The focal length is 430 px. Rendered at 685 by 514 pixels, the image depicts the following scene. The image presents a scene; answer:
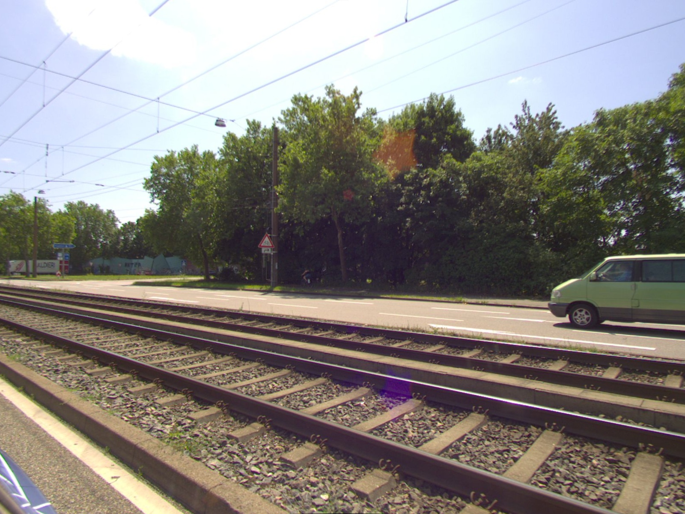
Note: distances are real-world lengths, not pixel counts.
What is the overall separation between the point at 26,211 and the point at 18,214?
50.7 inches

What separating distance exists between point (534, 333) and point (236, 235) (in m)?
38.8

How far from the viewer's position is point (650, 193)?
692 inches

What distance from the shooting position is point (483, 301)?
63.4 ft

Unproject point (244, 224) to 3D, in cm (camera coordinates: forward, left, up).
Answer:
(4411, 1006, 322)

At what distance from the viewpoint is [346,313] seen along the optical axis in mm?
14486

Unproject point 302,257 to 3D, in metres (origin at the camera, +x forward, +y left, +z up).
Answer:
(37.45, 3.52, -0.04)

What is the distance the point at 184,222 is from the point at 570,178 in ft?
128

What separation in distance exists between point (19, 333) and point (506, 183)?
23.9 m

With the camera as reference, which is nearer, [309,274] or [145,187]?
[309,274]

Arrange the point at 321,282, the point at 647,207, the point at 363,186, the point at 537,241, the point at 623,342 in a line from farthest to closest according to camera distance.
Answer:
the point at 321,282 > the point at 363,186 > the point at 537,241 > the point at 647,207 > the point at 623,342

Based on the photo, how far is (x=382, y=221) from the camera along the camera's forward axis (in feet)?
91.0

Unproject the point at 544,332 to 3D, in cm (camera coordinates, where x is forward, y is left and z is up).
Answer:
(1003, -476, -172)

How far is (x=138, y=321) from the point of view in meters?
10.3

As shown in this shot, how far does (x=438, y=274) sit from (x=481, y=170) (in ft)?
21.3

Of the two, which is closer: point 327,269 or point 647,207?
point 647,207

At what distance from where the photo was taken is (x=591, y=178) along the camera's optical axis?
19529 millimetres

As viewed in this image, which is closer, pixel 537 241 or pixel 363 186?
pixel 537 241

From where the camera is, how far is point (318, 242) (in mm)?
40249

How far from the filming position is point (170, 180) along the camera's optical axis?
156 feet

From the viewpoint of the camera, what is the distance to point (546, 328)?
10713 mm

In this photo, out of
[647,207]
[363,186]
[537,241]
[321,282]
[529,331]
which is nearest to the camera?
[529,331]

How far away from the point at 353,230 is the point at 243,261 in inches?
688
